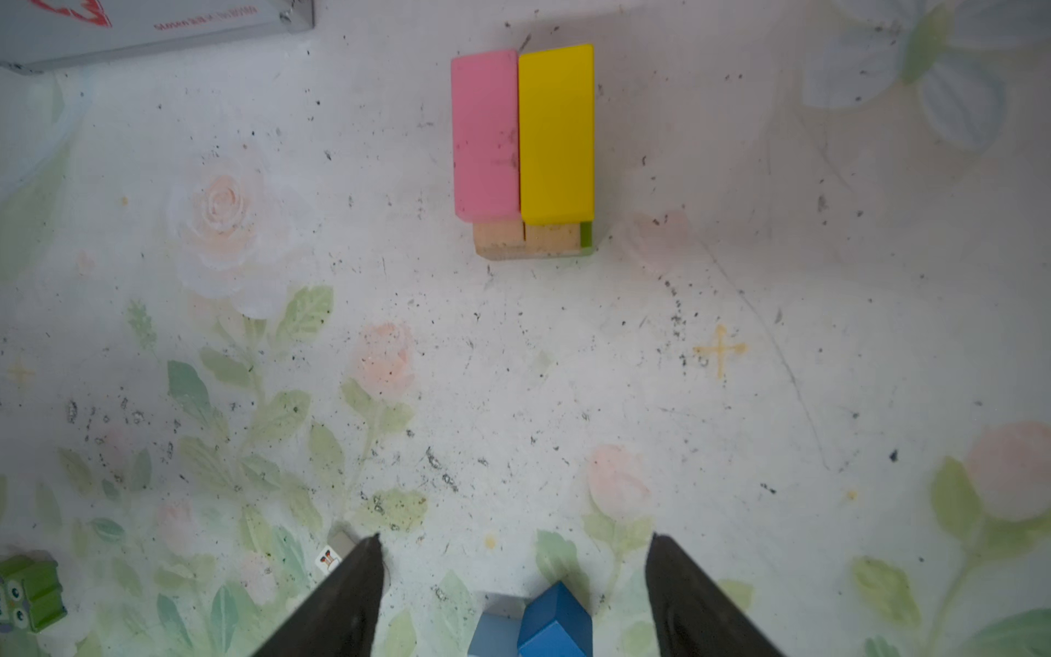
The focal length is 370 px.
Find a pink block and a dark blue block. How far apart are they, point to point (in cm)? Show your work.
Pink block: at (483, 74), depth ≈ 15.0 cm
Dark blue block: at (556, 621), depth ≈ 19.9 cm
Gap in the image plane ≈ 24.5 cm
Depth gap = 19.9 - 15.0 = 4.9 cm
Straight-line distance = √(gap in the image plane² + depth gap²) = √(24.5² + 4.9²) = 25.0 cm
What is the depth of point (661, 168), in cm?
19.4
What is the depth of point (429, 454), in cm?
23.7
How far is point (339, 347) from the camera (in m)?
0.24
